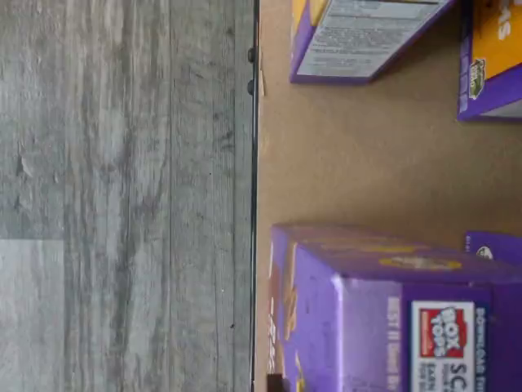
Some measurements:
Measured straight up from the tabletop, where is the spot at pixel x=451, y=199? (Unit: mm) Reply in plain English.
It's 0 millimetres up.
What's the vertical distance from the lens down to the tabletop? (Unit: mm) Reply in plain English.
It's 300 millimetres up.
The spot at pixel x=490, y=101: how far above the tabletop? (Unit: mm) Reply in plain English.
It's 39 millimetres up.
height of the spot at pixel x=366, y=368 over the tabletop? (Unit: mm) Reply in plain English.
Its height is 203 millimetres.
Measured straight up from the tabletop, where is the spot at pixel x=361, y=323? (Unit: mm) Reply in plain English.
Its height is 202 millimetres.
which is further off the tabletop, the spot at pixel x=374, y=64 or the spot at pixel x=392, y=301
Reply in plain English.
It's the spot at pixel x=392, y=301.
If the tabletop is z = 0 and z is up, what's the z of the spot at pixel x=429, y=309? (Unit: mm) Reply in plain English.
Its height is 203 millimetres.
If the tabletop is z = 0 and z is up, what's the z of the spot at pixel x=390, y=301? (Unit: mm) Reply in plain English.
It's 203 millimetres up.
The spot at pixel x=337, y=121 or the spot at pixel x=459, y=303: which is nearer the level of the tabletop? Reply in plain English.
It's the spot at pixel x=337, y=121.
